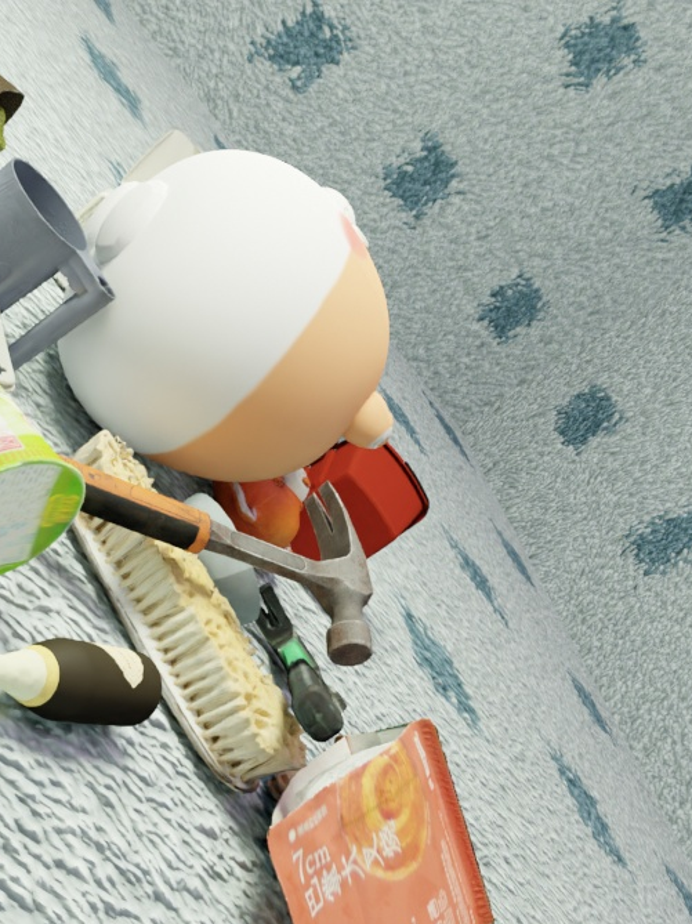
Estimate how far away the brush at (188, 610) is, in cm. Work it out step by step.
Edges: (78, 452), (270, 777)
Physical span across the view ≈ 26.0 cm
Span in the image = √((270 − 78)² + (777 − 452)²) = 377 px
Focal length ≈ 1270 px
Depth = focal length × physical span / span in the image = 1270 × 26.0 / 377 = 87.6 cm
